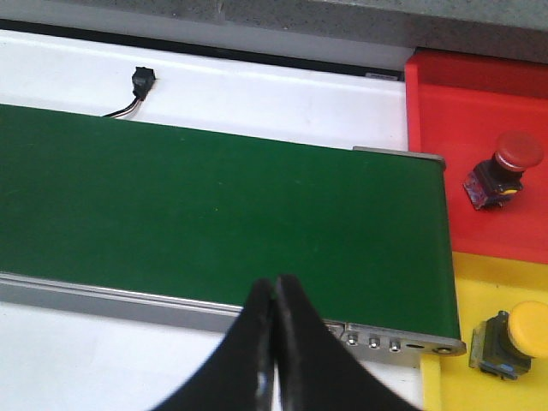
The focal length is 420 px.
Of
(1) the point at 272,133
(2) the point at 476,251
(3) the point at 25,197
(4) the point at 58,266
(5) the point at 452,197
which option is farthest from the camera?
(1) the point at 272,133

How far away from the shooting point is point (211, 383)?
69 millimetres

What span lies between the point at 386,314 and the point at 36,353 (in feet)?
0.868

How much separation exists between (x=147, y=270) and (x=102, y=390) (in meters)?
0.103

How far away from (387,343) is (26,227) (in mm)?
265

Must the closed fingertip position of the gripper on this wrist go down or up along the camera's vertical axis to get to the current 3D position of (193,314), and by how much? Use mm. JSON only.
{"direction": "down", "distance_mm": 51}

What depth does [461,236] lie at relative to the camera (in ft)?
1.266

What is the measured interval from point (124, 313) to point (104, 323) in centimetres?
3.0

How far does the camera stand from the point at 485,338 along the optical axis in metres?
0.312

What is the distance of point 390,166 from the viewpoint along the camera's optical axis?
34.3 cm

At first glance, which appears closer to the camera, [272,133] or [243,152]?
[243,152]

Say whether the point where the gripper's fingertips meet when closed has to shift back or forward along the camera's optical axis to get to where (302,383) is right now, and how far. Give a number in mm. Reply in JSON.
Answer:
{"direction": "back", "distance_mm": 49}

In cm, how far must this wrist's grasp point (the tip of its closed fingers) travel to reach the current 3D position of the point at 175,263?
19.1

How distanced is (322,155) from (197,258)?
13.2cm

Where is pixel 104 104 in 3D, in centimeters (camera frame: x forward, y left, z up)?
(46.1, 18.9, 10.0)

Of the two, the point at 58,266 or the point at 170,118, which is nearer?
the point at 58,266

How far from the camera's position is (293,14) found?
17.43 inches

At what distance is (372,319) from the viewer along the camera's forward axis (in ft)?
0.906

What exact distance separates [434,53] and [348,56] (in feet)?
0.310

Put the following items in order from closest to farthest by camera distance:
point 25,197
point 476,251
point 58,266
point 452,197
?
point 58,266 < point 25,197 < point 476,251 < point 452,197

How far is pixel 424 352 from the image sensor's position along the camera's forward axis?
28.4 cm

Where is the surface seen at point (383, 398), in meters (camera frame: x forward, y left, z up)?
(0.063, -0.016, -0.030)

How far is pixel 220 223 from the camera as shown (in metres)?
0.311

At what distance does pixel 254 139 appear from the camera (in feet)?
1.159

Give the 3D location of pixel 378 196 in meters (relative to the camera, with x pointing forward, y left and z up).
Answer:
(0.328, -0.080, 0.000)

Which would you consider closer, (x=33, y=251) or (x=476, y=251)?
(x=33, y=251)

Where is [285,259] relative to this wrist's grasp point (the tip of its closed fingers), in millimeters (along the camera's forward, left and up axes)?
(181, -5, -13)
